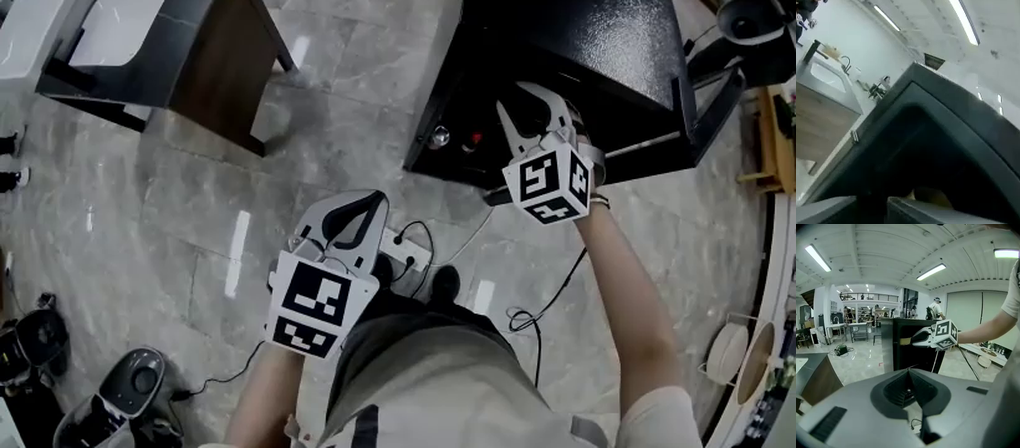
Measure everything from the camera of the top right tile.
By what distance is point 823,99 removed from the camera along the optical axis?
26.64 inches

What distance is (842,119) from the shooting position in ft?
2.66

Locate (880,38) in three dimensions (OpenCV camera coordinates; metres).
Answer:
(-0.870, -2.617, 4.637)

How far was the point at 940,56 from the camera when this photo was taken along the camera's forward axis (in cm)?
438.9

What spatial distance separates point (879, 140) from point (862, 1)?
5.33 meters

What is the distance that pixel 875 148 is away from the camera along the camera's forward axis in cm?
14.7

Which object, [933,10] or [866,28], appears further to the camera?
[866,28]

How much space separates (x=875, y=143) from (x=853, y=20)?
17.102 feet

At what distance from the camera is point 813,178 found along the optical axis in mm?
938

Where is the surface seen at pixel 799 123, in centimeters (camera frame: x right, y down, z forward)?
(-64.2, 5.9, 66.1)

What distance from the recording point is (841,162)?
0.509ft

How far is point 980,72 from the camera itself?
3.70 m

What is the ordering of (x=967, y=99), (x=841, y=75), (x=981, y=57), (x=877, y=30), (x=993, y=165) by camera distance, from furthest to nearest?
(x=877, y=30) → (x=981, y=57) → (x=841, y=75) → (x=967, y=99) → (x=993, y=165)

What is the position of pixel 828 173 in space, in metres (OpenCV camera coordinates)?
(-0.110, 0.087, 0.162)

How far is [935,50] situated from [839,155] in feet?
15.89

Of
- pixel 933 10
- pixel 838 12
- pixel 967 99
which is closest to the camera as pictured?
pixel 967 99

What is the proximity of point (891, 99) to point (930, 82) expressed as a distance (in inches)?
1.82

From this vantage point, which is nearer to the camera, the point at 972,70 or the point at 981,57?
the point at 981,57

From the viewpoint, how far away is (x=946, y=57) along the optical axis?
4230 millimetres

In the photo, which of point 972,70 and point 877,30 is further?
point 877,30

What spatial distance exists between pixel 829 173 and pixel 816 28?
17.210ft

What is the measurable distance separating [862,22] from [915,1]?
209.9 cm

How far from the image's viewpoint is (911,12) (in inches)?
138.13
